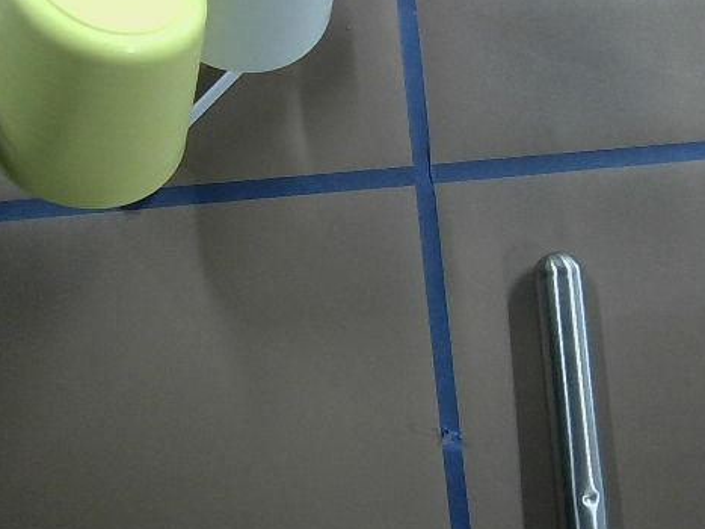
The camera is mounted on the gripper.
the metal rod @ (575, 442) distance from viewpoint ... 34.2 cm
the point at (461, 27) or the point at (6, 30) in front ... The point at (6, 30)
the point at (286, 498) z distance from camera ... 34.6 cm
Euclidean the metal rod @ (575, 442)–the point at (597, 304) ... 7.0 cm
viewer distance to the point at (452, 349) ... 35.2 cm
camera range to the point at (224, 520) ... 34.5 cm
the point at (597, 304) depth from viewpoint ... 35.5 cm
